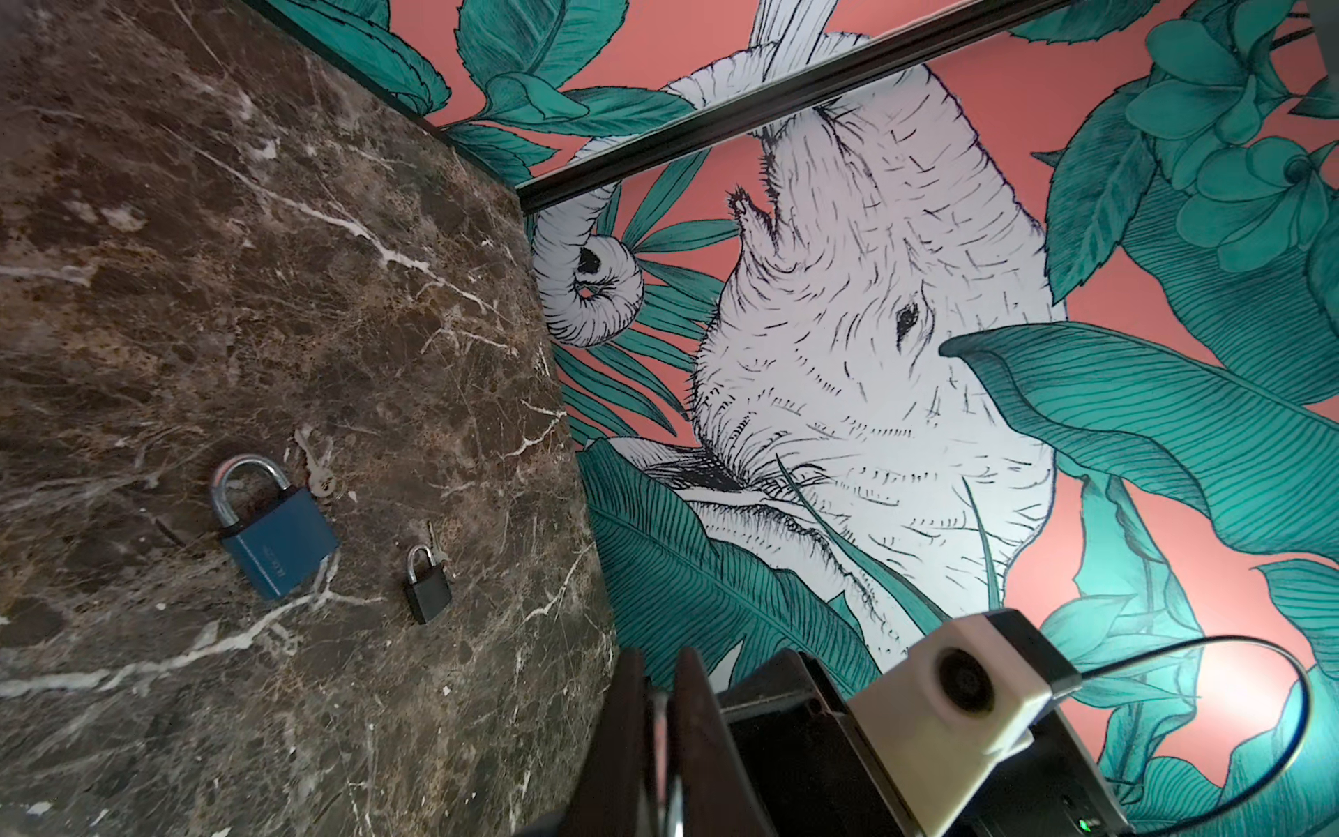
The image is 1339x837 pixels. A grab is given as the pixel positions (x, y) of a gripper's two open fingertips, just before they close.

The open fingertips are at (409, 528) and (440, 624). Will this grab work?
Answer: Yes

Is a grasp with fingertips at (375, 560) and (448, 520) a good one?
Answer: No

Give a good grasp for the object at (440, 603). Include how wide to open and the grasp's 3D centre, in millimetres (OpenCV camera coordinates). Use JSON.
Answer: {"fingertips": [[385, 596], [463, 571]], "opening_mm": 80, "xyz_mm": [-174, 128, 359]}

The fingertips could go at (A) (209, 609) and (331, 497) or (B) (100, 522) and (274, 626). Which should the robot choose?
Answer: A

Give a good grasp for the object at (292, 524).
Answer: [[199, 563], [308, 483]]

